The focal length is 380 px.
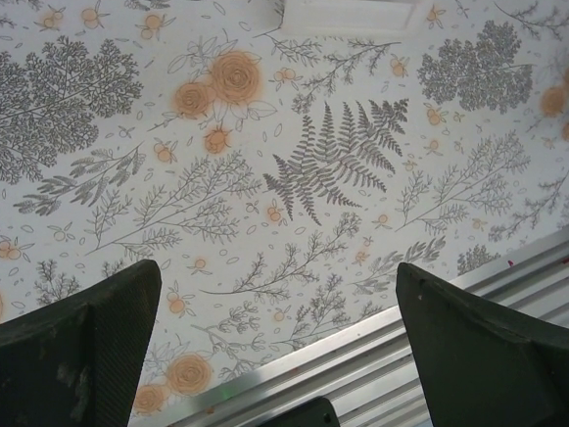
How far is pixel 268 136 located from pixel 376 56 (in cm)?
12.7

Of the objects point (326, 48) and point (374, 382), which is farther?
point (374, 382)

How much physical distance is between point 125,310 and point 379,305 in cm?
31.4

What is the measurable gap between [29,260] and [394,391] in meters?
0.37

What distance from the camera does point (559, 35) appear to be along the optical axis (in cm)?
40.4

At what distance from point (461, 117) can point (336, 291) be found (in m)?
0.21

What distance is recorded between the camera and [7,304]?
301 mm

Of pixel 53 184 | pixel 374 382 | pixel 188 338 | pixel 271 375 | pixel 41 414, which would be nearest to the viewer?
pixel 41 414

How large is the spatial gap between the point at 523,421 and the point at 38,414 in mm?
94

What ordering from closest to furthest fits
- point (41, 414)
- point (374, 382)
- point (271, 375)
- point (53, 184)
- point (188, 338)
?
point (41, 414), point (53, 184), point (188, 338), point (271, 375), point (374, 382)

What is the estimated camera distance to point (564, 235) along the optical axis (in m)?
0.43

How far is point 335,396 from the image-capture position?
1.257 ft

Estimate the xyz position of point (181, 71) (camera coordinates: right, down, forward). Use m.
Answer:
(-0.086, -0.119, 0.318)

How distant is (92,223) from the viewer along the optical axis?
0.31m

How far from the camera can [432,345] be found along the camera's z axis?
119 millimetres

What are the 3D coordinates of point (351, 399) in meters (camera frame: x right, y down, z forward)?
(0.068, 0.189, 0.388)

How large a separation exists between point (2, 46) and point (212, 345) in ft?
0.97

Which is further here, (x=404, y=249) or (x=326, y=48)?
(x=404, y=249)

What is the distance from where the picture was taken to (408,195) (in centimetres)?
37.9

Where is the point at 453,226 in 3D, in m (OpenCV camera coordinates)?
(0.173, 0.014, 0.394)

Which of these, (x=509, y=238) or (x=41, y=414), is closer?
(x=41, y=414)

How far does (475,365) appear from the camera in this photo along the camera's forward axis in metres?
0.10

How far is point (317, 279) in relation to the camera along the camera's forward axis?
0.36m
